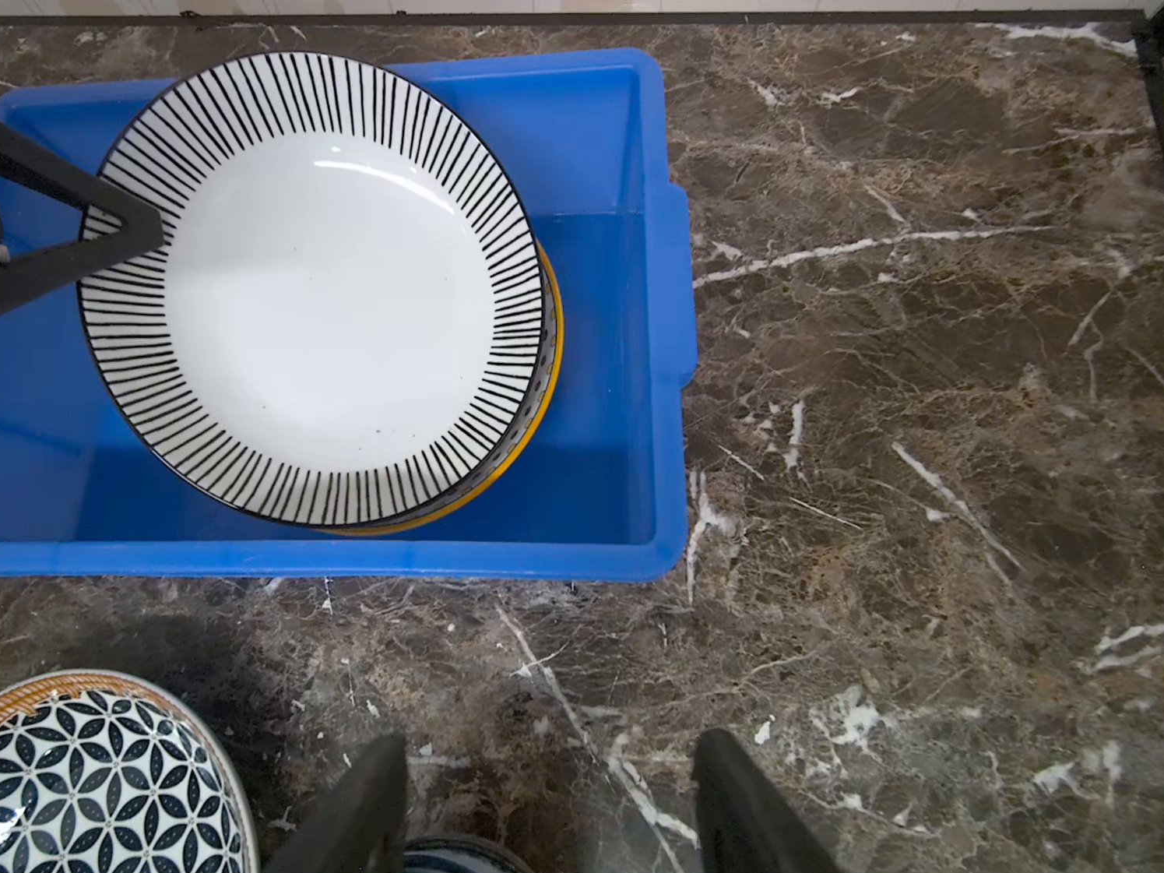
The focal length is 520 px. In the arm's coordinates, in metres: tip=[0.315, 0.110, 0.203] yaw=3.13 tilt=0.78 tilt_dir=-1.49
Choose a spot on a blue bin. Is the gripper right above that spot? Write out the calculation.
Blue bin: pixel (4, 478)
Going straight down, the gripper lands at: (580, 682)
Gap right in the image ≈ -0.302 m
Gap up in the image ≈ 0.098 m
Image right, in the arm's axes = (cos(yaw), sin(yaw)) = (cos(3.13), sin(3.13)) = (-1.000, 0.012)
Image up, in the arm's axes = (-sin(yaw), cos(yaw)) = (-0.012, -1.000)
Move = gap right * image right + gap up * image up = -0.302 * (-1.000, 0.012) + 0.098 * (-0.012, -1.000) = (0.301, -0.102) m
New position = tip + move = (0.315, 0.110) + (0.301, -0.102) = (0.616, 0.008) m
Distance to move = sqrt(0.301^2 + (-0.102)^2) = 0.318 m
Lined up (within 0.02 m)? 0.318 >= 0.02, so no
